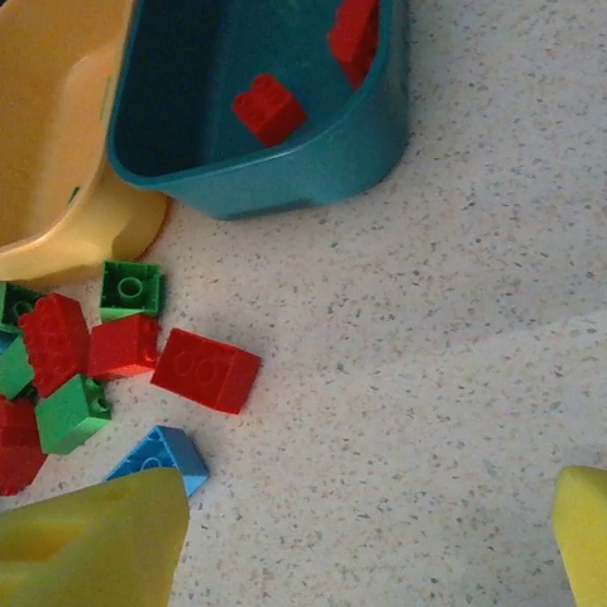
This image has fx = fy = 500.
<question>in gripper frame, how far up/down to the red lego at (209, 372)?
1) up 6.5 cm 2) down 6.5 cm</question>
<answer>2</answer>
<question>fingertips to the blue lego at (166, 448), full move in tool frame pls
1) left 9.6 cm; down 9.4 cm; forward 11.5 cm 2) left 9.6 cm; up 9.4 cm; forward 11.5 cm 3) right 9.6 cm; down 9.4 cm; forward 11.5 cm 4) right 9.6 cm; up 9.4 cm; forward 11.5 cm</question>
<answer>1</answer>
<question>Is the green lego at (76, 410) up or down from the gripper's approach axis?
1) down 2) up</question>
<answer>1</answer>
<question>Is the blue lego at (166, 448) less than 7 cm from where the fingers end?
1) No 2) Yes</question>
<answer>1</answer>
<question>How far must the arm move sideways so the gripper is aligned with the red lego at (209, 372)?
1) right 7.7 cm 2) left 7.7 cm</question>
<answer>2</answer>
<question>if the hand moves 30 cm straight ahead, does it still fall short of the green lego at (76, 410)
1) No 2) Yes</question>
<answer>1</answer>
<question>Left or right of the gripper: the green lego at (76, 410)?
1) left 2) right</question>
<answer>1</answer>
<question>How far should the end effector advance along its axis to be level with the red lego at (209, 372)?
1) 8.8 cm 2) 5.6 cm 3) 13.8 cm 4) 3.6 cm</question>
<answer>3</answer>
